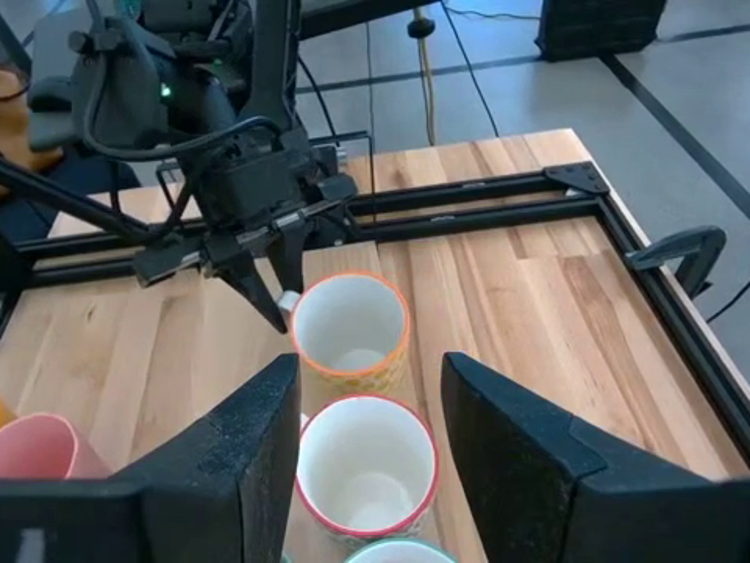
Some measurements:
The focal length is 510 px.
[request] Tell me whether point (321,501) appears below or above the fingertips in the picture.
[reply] Below
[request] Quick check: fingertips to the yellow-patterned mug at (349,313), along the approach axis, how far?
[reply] ~0.263 metres
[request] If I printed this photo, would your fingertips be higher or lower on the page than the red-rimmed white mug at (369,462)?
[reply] Higher
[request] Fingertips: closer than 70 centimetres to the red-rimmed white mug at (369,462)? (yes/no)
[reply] Yes
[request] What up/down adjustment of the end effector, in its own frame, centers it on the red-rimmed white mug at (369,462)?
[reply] Down: 0.192 metres
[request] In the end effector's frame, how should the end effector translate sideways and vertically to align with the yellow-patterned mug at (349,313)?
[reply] Right: 0.006 metres / down: 0.103 metres
